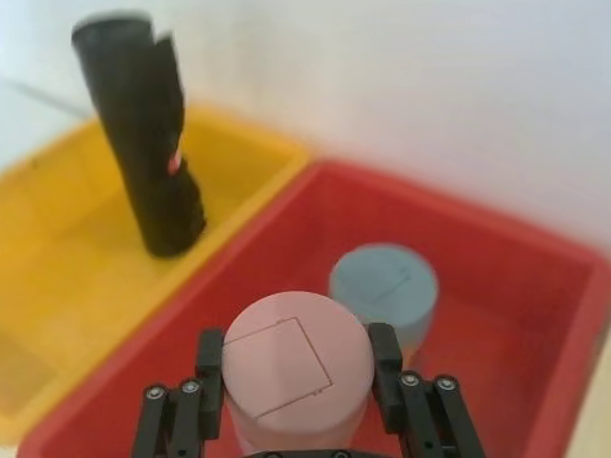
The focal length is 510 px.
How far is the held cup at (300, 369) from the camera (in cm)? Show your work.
Physical size ~ 4.6 cm
Edges: (223, 374), (373, 366)
Size in pixels = sqrt((373 - 223)**2 + (374 - 366)**2) = 150 px
Depth = focal length * physical size / size in pixels = 510 * 4.6 / 150 = 15.6 cm
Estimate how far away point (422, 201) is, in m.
0.297
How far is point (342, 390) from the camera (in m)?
0.153
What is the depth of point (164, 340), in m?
0.249
